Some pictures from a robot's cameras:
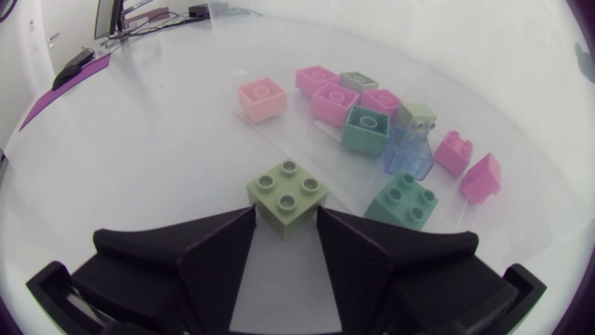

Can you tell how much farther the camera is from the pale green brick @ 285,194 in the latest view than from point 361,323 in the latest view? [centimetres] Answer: around 6.7 centimetres
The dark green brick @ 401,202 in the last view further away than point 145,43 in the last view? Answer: no
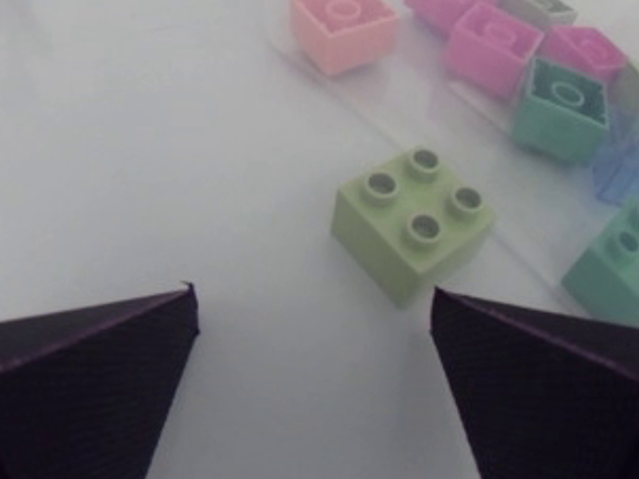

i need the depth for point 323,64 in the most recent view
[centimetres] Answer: around 17.9 centimetres
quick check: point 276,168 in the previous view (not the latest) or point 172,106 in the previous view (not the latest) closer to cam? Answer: point 276,168 in the previous view (not the latest)
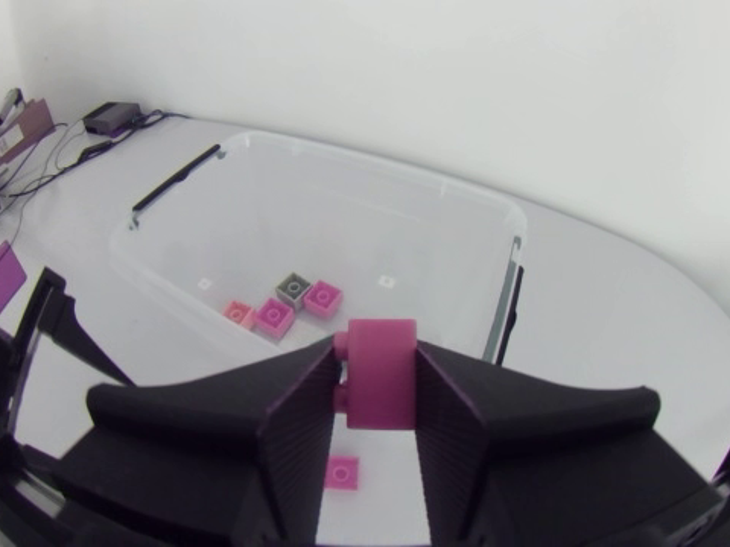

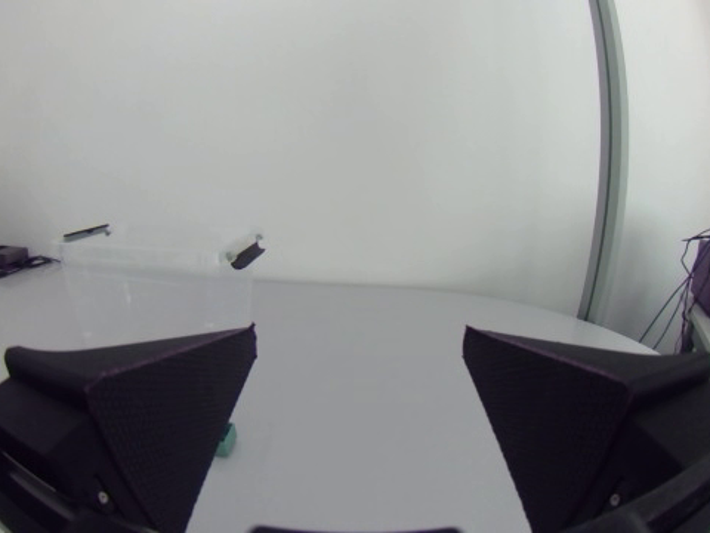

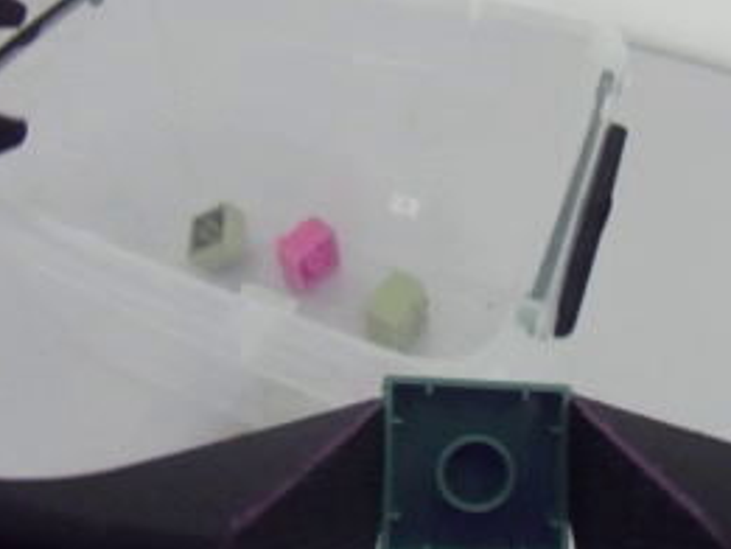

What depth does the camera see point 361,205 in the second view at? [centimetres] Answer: around 12.0 centimetres
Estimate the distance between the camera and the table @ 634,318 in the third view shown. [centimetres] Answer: around 37.5 centimetres
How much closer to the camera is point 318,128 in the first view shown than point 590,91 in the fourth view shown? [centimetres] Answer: 51.8 centimetres
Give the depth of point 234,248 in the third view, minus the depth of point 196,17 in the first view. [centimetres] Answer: -38.9 centimetres
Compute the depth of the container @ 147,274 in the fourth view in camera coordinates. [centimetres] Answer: around 31.8 centimetres
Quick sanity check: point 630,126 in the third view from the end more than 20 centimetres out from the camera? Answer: yes
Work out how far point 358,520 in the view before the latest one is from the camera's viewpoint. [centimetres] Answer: around 21.4 centimetres
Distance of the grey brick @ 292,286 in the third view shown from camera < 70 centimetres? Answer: yes
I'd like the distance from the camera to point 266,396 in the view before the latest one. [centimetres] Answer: around 37.5 centimetres
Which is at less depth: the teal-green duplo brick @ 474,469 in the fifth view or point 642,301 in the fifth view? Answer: the teal-green duplo brick @ 474,469 in the fifth view
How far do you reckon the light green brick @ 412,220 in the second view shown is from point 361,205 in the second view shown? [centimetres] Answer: around 1.4 centimetres
